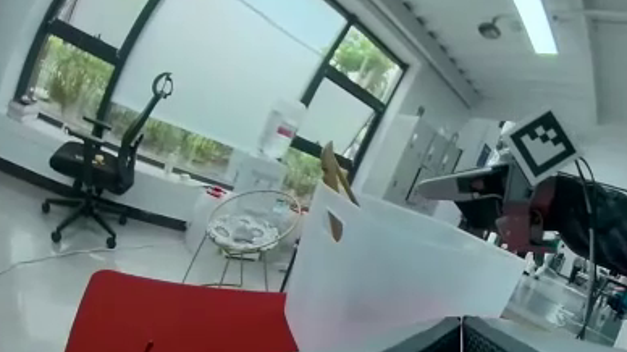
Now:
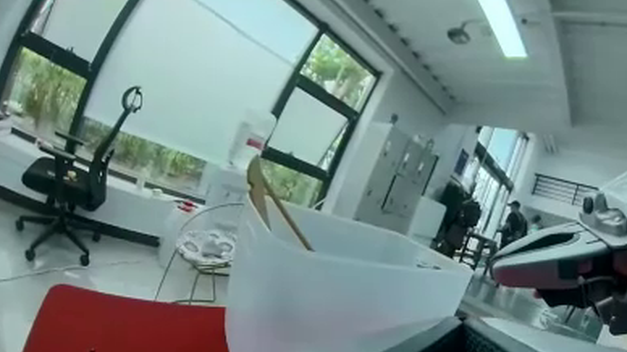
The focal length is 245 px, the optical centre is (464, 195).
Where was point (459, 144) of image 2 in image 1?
[482, 138]
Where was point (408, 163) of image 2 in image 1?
[432, 156]
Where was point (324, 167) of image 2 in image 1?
[349, 157]
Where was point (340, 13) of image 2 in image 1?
[369, 5]
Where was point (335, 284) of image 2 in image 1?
[427, 268]
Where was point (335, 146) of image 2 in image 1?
[361, 136]
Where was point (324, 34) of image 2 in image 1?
[352, 26]
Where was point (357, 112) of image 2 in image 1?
[384, 103]
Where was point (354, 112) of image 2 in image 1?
[381, 103]
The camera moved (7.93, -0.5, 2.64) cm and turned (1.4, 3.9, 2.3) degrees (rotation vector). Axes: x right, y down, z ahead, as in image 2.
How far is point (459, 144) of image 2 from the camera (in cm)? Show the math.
In image 1: (482, 138)
Lens distortion: small
Corrected for the turn = (482, 138) rotated by (-1.4, -3.9, -2.3) degrees = (463, 144)
Parallax in x = 463 − 459 = 4 px, too small to triangulate
Depth ≈ 454.2 cm
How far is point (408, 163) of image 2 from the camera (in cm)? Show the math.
In image 1: (432, 156)
Lens distortion: small
Corrected for the turn = (432, 156) rotated by (-1.4, -3.9, -2.3) degrees = (414, 163)
Parallax in x = 414 − 408 = 6 px, too small to triangulate
Depth ≈ 299.1 cm
